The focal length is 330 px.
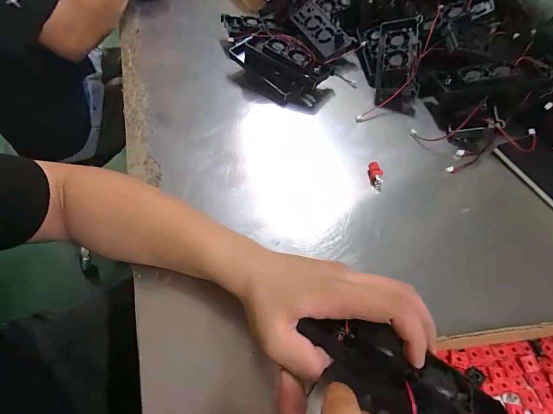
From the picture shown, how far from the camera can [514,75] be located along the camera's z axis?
0.486 meters

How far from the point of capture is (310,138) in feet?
1.633

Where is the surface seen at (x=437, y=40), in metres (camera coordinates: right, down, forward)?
(0.263, -0.272, 0.533)

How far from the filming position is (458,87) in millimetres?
507

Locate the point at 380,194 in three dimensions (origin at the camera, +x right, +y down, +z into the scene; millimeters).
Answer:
(155, -19, 487)

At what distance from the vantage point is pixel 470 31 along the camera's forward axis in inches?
20.58

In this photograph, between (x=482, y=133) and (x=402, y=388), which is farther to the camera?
(x=482, y=133)

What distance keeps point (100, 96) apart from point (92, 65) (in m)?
0.126

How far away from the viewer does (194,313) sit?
36.3cm

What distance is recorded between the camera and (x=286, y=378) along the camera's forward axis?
22.6 cm

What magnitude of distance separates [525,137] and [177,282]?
0.539m

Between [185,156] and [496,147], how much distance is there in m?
0.448

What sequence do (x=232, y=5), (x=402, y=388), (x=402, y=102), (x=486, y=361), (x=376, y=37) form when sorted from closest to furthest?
(x=402, y=388), (x=486, y=361), (x=402, y=102), (x=376, y=37), (x=232, y=5)

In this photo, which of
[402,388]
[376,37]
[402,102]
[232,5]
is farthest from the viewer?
[232,5]

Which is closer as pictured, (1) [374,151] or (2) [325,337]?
(2) [325,337]

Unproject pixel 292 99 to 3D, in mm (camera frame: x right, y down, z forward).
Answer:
(27, -179, 543)

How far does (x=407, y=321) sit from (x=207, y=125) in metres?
0.396

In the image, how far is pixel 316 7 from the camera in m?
0.633

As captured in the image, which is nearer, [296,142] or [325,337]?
[325,337]

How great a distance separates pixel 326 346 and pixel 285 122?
14.25 inches

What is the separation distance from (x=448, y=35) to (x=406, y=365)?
0.515 metres

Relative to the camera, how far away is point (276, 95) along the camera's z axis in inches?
21.47

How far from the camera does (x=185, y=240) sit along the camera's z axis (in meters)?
0.304
